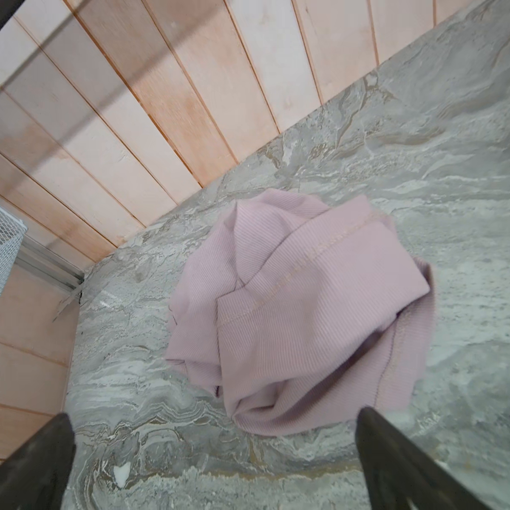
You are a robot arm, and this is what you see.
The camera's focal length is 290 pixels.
can u tell if the pale lilac-pink cloth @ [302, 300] is left or right of gripper -> right
What depth would a depth sensor at the camera report for the pale lilac-pink cloth (cm)? -> 16.6cm
